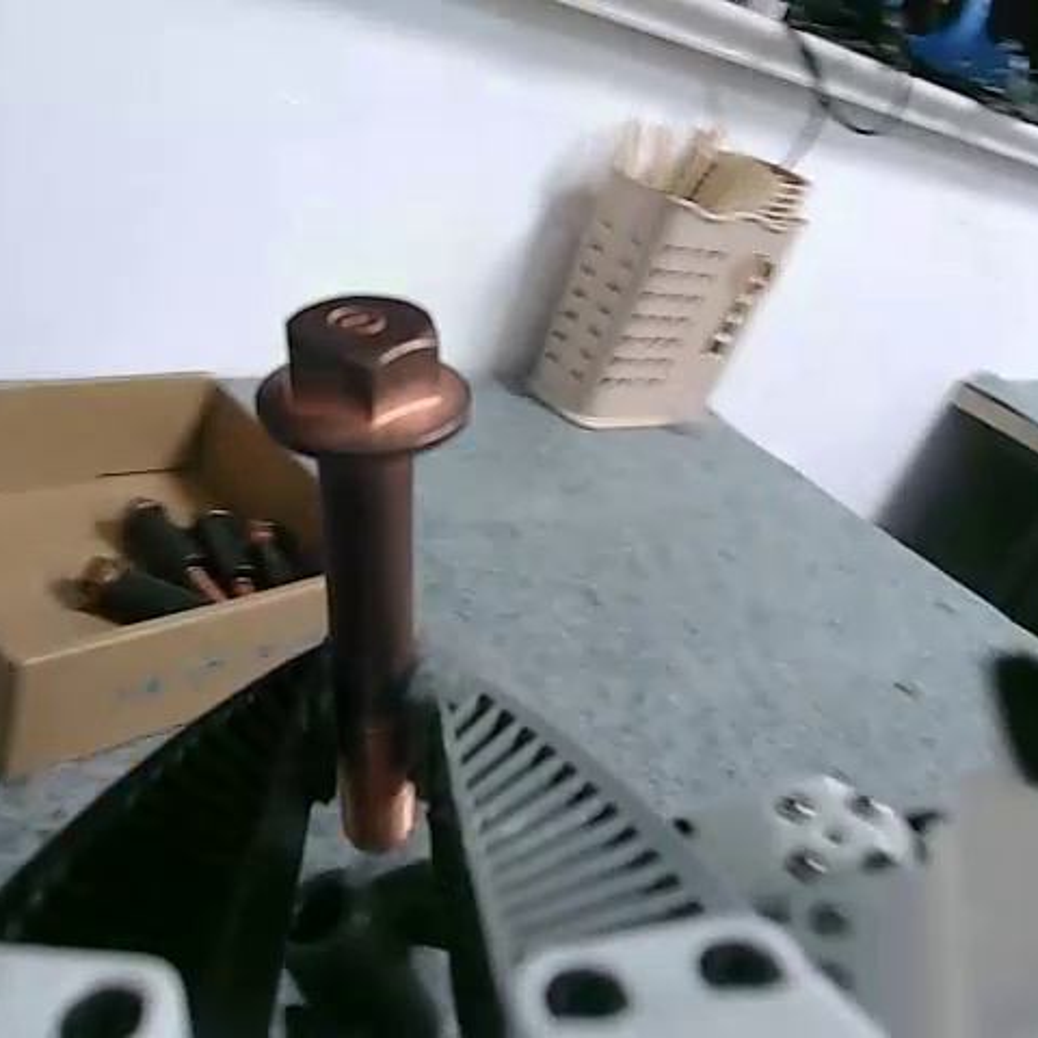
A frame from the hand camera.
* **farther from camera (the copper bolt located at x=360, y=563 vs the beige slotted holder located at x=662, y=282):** the beige slotted holder
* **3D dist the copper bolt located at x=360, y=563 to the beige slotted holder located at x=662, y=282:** 56.1 cm
